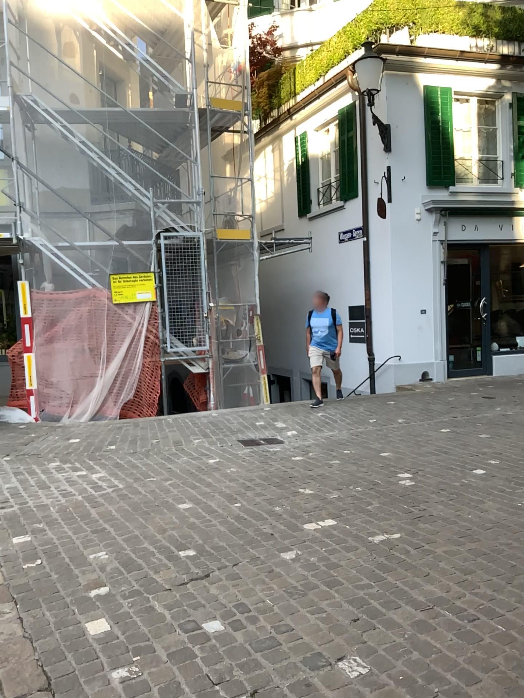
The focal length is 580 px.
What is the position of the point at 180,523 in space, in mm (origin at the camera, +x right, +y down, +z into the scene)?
(-522, 1180, 3764)

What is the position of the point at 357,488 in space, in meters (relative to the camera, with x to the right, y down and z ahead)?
(0.73, 1.11, 4.41)

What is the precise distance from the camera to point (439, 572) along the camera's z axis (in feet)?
9.45

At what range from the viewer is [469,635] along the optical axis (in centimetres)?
230

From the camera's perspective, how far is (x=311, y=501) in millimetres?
4109

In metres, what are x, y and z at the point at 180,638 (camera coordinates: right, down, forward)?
(-0.33, 1.23, 2.40)

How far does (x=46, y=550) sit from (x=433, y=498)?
255cm

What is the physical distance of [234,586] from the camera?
9.33 feet

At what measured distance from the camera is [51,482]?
489 cm

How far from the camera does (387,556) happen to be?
3.11 m

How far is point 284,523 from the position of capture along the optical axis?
3680 mm

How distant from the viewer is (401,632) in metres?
2.36

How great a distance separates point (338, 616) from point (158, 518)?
67.5 inches

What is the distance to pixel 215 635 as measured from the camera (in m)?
2.41
